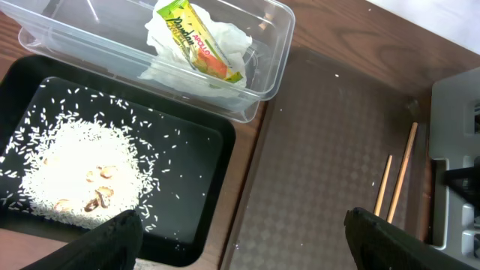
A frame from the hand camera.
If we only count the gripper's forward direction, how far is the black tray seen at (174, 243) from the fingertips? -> 149 millimeters
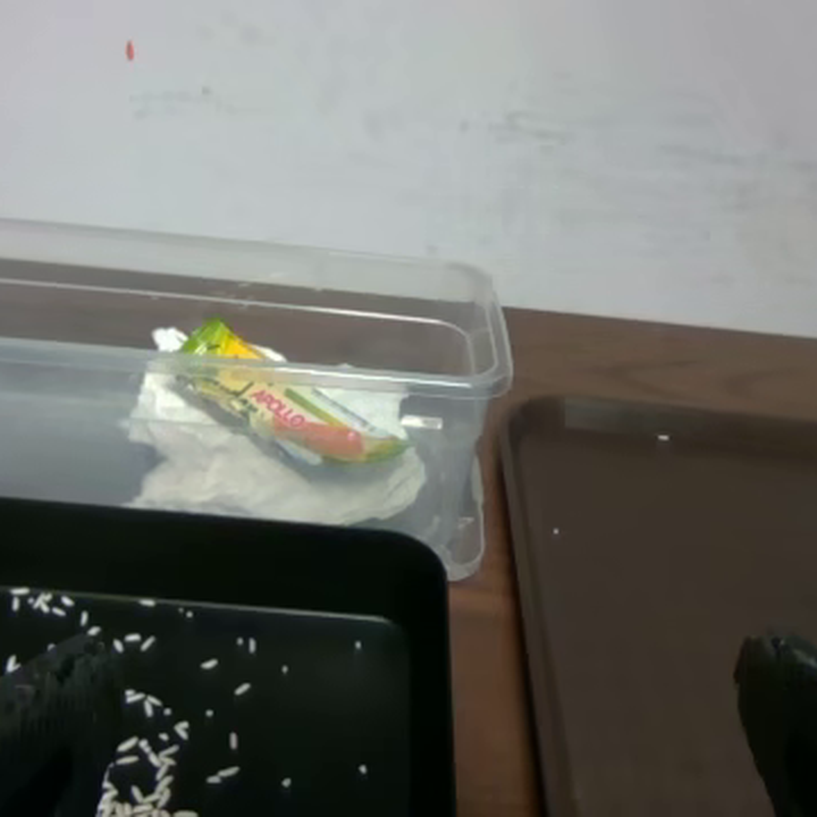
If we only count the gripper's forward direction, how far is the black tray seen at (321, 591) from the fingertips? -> 176 millimeters
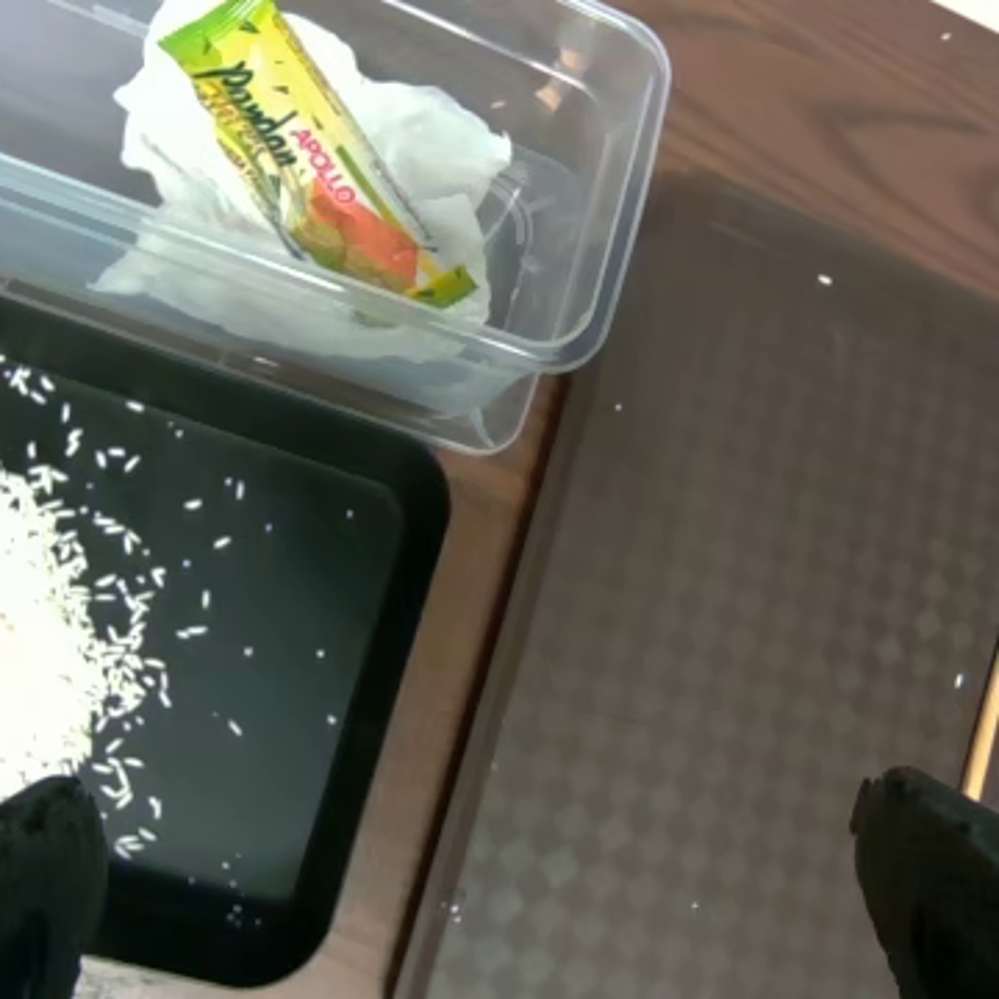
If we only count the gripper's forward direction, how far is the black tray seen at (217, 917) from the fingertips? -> 144 millimeters
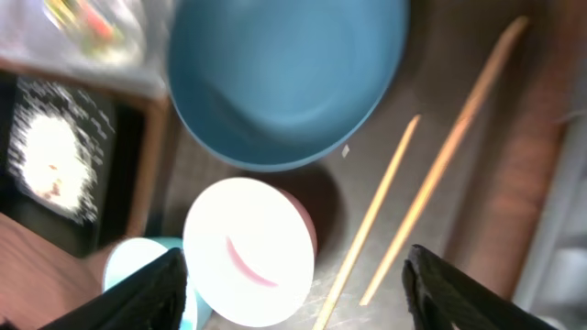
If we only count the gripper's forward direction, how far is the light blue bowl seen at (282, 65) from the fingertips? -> 217 millimeters
